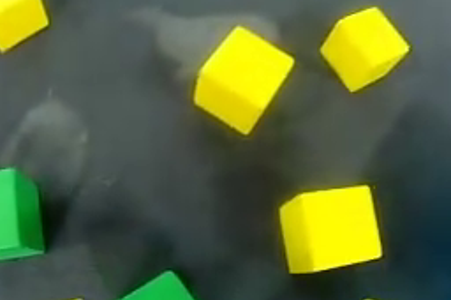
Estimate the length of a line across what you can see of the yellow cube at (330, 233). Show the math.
Physical size ~ 3.0 cm
Endpoints: (323, 189), (336, 269)
Size in pixels = sqrt((336 - 323)**2 + (269 - 189)**2) = 81 px
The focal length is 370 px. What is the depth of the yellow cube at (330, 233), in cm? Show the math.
Distance = focal length * physical size / size in pixels = 370 * 3.0 / 81 = 13.7 cm
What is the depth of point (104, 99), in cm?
16.2
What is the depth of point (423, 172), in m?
0.181
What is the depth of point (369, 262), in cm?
16.3
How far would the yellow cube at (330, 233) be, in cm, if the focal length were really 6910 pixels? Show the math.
Distance = focal length * physical size / size in pixels = 6910 * 3.0 / 81 = 255.9 cm
